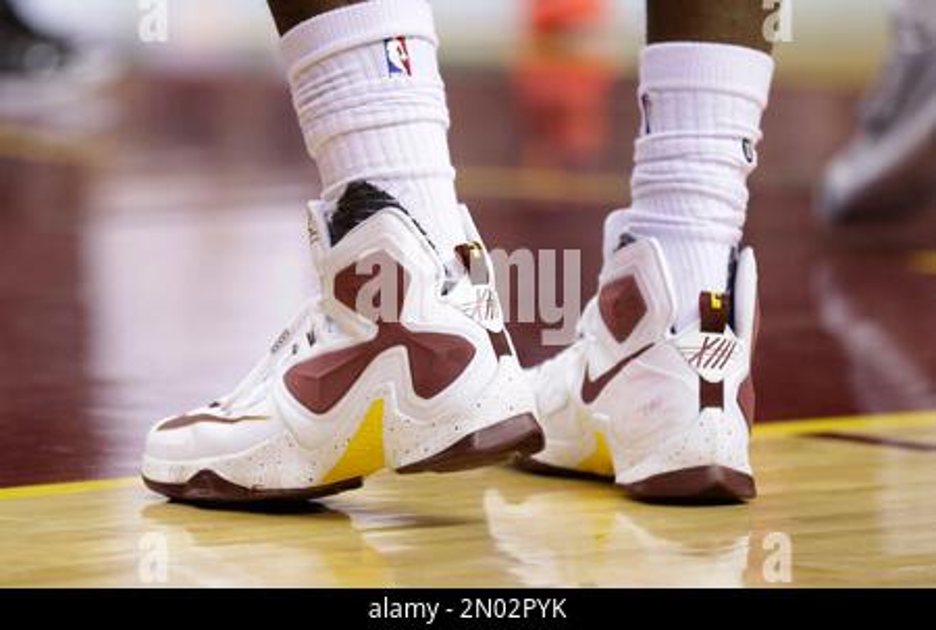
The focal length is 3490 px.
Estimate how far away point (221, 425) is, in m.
2.783
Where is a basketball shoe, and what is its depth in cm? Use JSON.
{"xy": [360, 375], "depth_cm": 269.1}
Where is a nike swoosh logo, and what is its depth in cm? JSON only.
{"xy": [206, 418], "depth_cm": 279.8}
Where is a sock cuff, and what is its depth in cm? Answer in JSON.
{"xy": [708, 69], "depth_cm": 282.8}
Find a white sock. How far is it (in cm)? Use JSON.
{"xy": [695, 159], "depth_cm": 283.3}
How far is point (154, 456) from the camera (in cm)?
278.2
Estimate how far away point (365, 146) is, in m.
2.698
